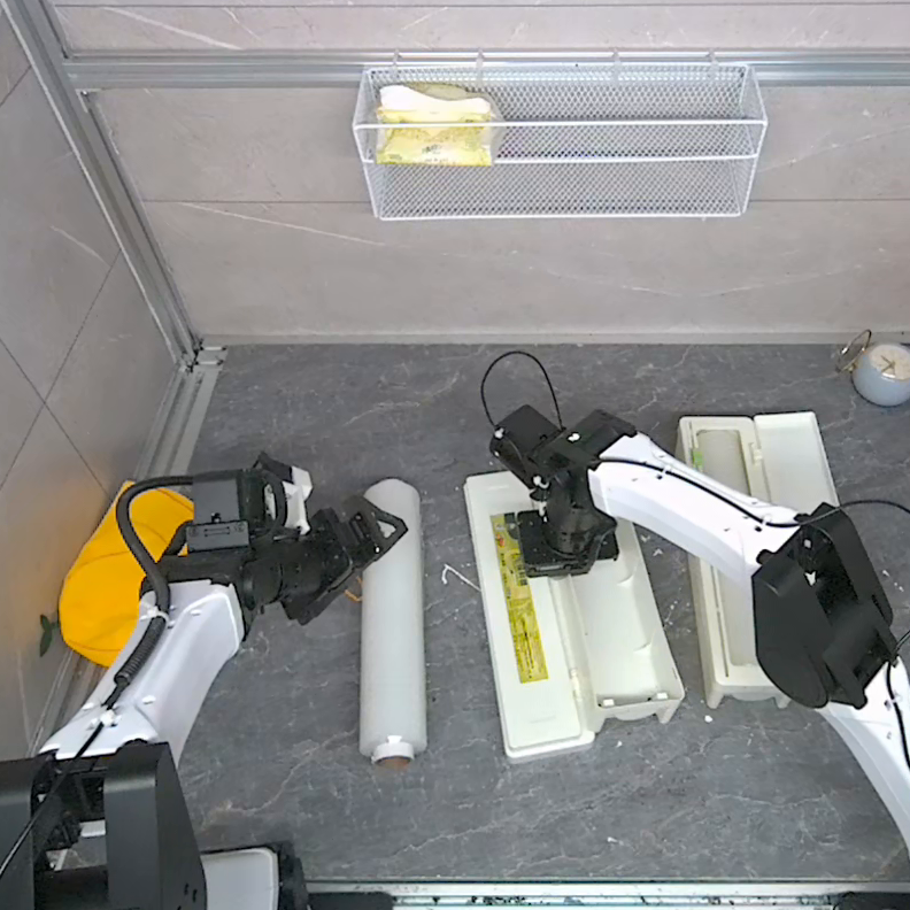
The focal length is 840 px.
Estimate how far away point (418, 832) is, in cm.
81.2
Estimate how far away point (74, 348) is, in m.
0.99
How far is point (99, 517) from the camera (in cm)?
104.9
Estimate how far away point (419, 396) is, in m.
1.17
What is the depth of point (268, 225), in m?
1.11
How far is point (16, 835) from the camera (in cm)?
41.7
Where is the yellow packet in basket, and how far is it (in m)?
(417, 124), 0.885 m
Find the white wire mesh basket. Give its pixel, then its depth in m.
(480, 140), 0.884 m
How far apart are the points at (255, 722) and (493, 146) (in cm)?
65.8
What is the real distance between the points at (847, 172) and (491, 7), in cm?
48.5
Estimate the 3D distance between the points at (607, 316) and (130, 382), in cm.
67.7
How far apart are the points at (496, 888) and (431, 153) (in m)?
0.73
